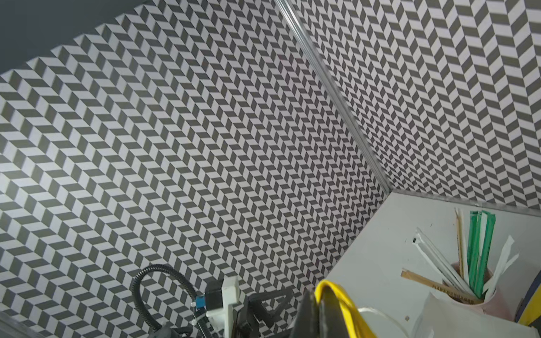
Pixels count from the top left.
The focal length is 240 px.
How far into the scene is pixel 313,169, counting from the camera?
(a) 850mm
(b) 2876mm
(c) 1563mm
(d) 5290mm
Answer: (a)
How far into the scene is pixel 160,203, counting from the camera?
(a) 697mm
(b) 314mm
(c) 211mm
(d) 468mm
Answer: (a)
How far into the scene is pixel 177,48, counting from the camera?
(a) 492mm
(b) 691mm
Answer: (b)
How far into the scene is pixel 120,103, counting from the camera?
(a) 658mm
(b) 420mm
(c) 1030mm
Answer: (a)
